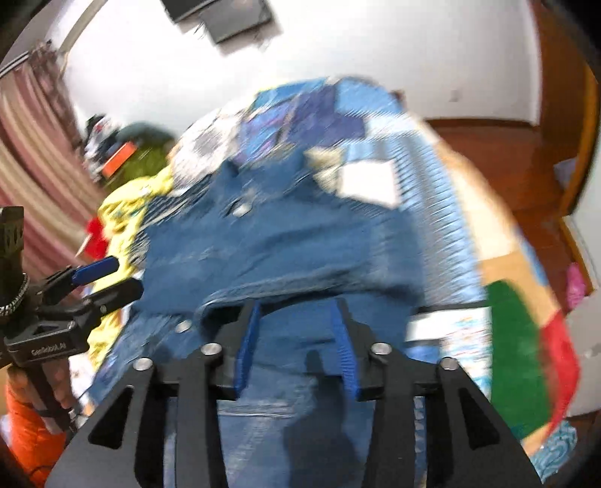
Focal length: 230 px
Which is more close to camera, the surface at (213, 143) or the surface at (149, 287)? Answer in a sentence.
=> I'd say the surface at (149, 287).
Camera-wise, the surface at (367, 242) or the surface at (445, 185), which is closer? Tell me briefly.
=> Should be the surface at (367, 242).
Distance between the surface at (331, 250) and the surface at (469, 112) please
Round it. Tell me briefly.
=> Approximately 179 cm.
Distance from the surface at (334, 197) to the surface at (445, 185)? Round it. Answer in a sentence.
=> They're about 17 cm apart.
